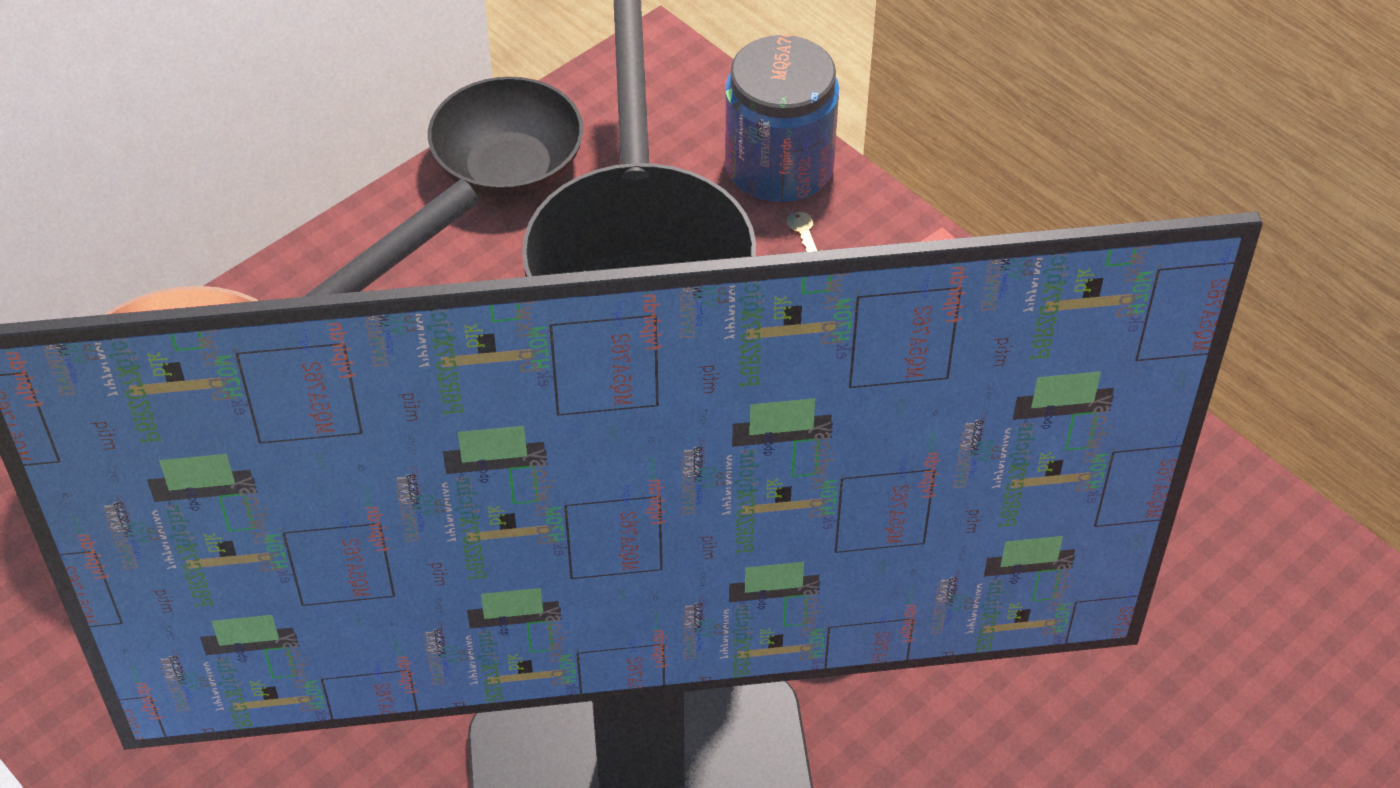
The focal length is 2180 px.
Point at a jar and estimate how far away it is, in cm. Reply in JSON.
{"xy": [781, 118], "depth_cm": 167.0}
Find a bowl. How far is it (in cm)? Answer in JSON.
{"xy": [506, 135], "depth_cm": 178.4}
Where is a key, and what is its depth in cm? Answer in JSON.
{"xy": [802, 228], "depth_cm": 172.2}
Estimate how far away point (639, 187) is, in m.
1.65
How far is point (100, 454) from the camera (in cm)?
105.7
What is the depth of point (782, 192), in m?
1.73
